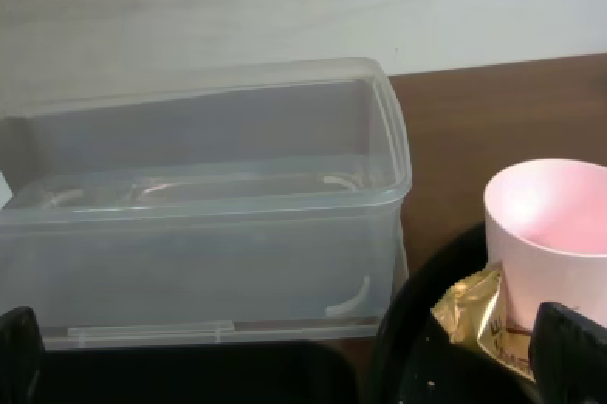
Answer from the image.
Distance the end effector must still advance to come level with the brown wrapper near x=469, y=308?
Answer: 112 mm
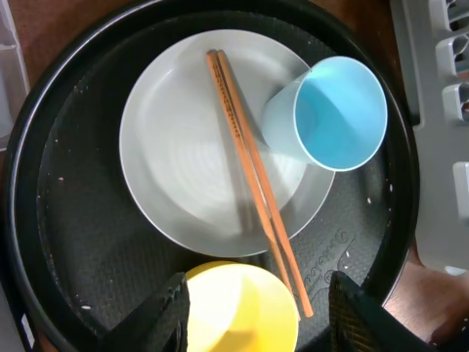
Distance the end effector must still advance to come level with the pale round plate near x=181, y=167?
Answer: 172 mm
